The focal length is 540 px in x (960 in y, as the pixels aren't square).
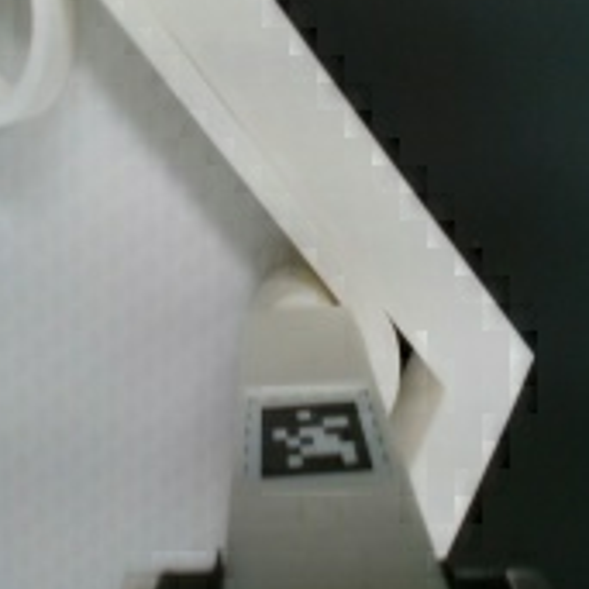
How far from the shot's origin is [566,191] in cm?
19.0

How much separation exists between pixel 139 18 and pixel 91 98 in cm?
3.8

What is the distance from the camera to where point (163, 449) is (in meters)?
0.187

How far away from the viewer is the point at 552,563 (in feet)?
0.680

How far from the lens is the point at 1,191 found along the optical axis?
0.172 m

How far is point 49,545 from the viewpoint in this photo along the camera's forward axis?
0.188 m

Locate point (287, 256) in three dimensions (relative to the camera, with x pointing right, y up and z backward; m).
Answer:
(-0.002, 0.007, -0.182)

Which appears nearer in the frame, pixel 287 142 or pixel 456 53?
pixel 287 142

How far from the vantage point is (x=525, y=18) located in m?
0.181

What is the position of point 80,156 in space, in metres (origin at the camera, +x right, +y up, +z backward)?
(-0.067, 0.024, -0.173)

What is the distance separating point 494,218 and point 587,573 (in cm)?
9.0

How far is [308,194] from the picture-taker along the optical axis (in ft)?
0.502

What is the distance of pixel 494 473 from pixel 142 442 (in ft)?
0.417

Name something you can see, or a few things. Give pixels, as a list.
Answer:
- leg [325, 583]
- tag [318, 435]

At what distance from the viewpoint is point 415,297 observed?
15.9 cm

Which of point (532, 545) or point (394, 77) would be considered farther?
point (532, 545)

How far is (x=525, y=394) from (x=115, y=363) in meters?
0.145
